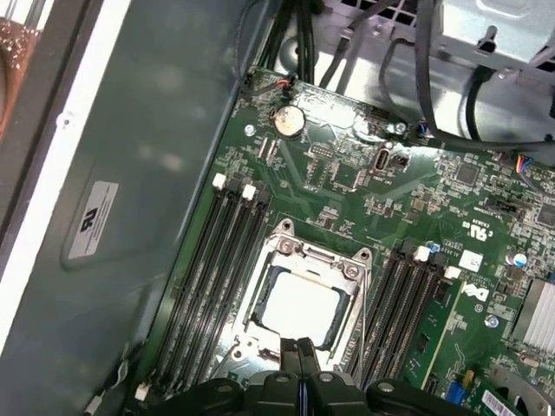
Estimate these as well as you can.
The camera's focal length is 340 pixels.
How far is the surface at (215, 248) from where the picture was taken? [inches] The distance from the camera to the surface at (215, 248) is 9.1 in.
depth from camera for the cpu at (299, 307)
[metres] The range from the camera to the cpu at (299, 307) is 0.223 m.
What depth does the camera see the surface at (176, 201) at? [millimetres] The surface at (176, 201) lies at roughly 204 mm from the camera.
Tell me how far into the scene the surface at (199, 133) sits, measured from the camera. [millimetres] The distance between the lens and the surface at (199, 133) is 201 mm.
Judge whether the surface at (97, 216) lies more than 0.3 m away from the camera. no
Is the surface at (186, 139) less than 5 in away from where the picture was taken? no
